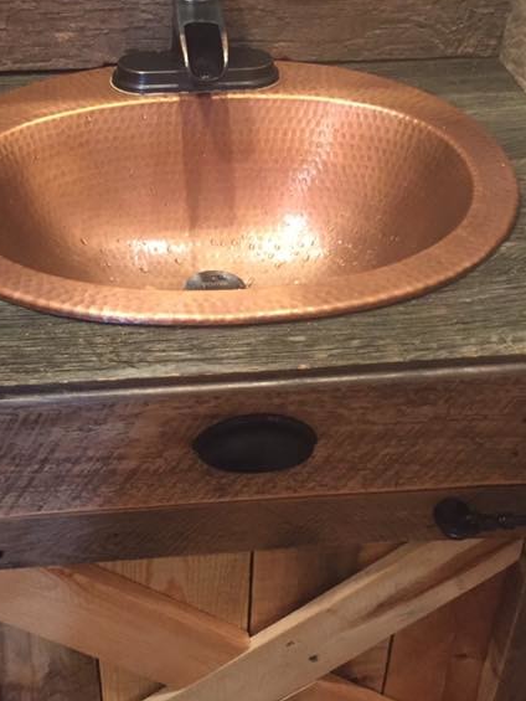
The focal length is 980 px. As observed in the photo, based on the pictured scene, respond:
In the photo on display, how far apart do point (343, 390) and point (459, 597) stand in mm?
328

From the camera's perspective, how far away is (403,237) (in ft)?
2.94

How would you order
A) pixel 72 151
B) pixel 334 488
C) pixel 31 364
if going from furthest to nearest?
pixel 72 151
pixel 334 488
pixel 31 364

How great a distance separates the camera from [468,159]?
0.85 m

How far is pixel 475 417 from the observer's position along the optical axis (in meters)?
0.74

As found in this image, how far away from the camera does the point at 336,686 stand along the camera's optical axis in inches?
38.4

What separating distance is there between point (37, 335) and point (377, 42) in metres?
0.55

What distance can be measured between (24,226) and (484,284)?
0.41 meters

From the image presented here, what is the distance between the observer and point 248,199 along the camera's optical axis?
38.6 inches

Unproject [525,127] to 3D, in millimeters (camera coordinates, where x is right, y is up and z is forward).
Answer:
(250, 213, 931)

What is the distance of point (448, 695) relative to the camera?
102cm

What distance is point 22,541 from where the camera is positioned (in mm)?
775

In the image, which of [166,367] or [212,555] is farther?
[212,555]

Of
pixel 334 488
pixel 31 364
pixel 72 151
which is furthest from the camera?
pixel 72 151

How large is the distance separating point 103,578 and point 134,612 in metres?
0.05

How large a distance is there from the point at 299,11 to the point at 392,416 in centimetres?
48

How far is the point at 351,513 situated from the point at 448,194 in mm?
292

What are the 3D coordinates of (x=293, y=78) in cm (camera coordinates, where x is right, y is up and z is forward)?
(3, 27, 97)

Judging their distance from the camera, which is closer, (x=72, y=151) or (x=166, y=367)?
(x=166, y=367)

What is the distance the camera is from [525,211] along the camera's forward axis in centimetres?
81

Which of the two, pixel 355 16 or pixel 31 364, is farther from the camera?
pixel 355 16

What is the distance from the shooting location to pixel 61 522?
766 mm

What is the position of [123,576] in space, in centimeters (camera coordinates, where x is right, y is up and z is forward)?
(-12, -19, 85)
